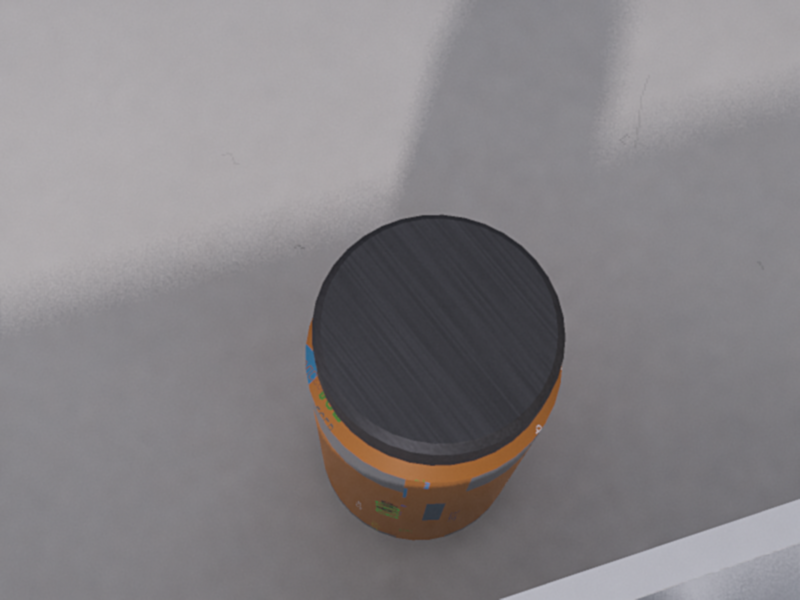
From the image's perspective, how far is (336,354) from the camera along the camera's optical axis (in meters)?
0.226

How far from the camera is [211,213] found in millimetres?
370

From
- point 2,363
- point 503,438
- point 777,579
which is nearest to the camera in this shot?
point 503,438

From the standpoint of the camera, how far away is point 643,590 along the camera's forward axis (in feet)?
0.692

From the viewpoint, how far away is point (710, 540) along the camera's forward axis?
0.215 metres

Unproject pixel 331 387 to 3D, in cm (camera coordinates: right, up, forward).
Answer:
(-1.5, -1.9, 22.4)

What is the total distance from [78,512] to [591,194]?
206mm

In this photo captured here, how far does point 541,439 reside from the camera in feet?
1.129

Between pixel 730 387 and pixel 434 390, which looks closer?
pixel 434 390

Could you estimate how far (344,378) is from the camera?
0.224m

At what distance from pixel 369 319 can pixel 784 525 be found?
0.319 ft

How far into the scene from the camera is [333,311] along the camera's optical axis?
229 mm

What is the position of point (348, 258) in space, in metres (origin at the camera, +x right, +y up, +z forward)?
(-0.012, 0.009, 0.234)

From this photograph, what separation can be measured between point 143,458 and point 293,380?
5.5 centimetres

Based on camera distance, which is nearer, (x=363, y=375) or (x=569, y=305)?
(x=363, y=375)

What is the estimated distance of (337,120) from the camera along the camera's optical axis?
1.261 ft

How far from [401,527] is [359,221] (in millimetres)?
116
